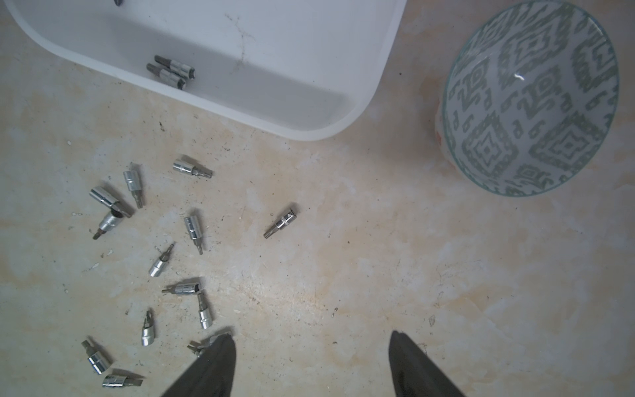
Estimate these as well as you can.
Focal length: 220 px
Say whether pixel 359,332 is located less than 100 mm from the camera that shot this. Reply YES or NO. NO
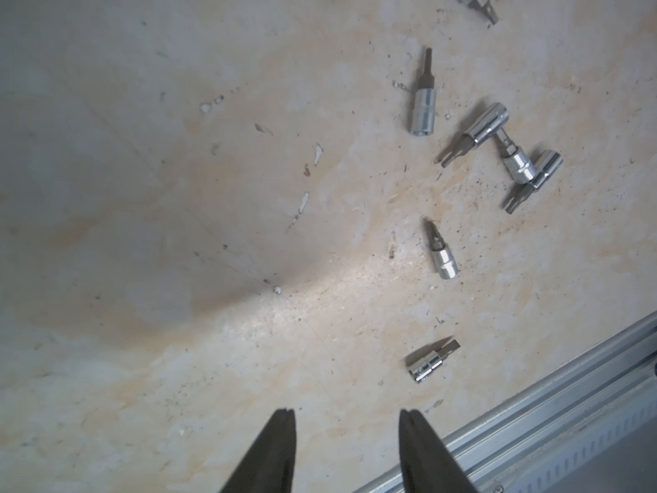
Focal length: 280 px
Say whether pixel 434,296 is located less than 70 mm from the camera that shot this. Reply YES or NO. NO
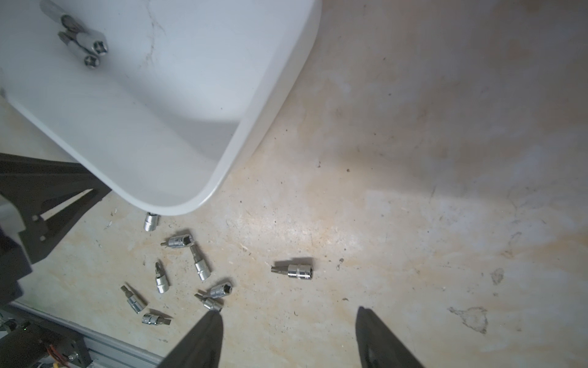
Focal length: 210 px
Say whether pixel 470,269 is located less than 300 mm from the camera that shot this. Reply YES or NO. YES
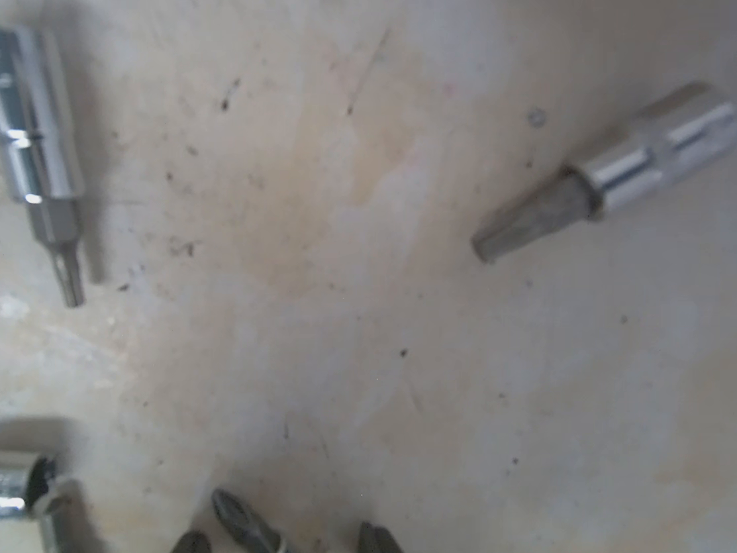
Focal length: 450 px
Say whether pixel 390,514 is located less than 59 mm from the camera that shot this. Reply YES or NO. NO
